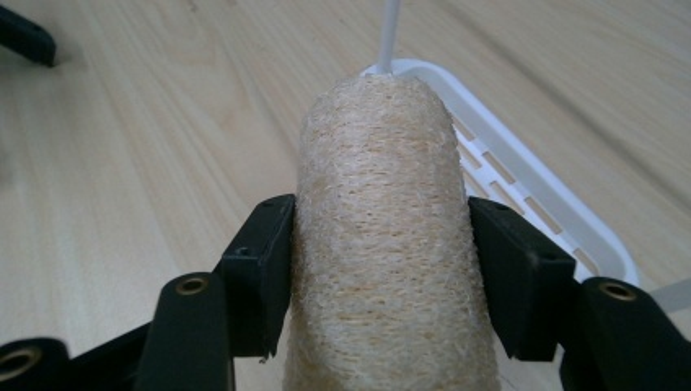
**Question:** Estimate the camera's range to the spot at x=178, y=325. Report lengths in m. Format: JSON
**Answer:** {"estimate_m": 0.055}

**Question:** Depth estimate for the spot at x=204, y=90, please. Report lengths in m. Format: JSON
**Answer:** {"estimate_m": 0.212}

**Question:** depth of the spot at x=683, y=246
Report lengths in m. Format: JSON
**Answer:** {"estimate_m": 0.168}

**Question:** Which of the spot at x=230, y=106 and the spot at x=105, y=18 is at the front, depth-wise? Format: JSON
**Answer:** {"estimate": "spot at x=230, y=106"}

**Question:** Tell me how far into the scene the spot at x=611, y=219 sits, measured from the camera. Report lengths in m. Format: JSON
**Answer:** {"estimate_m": 0.175}

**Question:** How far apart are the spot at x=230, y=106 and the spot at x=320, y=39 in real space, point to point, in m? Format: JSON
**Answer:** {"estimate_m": 0.078}

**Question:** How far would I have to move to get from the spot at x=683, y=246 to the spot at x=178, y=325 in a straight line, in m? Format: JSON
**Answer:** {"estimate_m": 0.219}

